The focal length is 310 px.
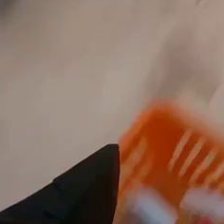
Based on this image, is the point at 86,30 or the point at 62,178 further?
the point at 86,30

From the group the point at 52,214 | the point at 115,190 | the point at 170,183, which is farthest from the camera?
the point at 170,183

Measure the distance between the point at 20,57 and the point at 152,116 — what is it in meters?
0.095

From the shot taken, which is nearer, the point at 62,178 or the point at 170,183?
the point at 62,178

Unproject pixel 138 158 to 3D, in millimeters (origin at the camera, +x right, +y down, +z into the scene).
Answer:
(16, 29, 189)

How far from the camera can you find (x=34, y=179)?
0.623 feet

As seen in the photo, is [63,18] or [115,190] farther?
[63,18]

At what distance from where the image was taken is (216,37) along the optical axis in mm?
215

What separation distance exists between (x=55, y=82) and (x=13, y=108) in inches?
1.19

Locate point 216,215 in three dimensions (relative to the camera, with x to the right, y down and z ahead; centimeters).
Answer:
(6.2, 6.2, 17.7)

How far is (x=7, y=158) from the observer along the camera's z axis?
193 millimetres

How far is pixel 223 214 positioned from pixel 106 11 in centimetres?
15.6

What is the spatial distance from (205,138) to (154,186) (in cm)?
4.3

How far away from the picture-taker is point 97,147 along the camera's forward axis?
19.5 centimetres

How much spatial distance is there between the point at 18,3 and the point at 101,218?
0.603 ft

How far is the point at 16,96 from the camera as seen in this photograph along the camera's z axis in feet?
0.668

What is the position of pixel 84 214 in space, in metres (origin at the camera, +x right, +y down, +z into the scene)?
(-0.006, 0.023, 0.071)

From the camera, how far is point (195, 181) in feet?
0.603

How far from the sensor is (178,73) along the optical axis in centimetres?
20.8

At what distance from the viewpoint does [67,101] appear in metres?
0.202

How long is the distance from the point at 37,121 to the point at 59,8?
0.267 ft

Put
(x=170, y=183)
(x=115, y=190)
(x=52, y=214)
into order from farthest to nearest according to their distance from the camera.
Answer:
(x=170, y=183) → (x=115, y=190) → (x=52, y=214)

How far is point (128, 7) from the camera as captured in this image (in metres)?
0.221
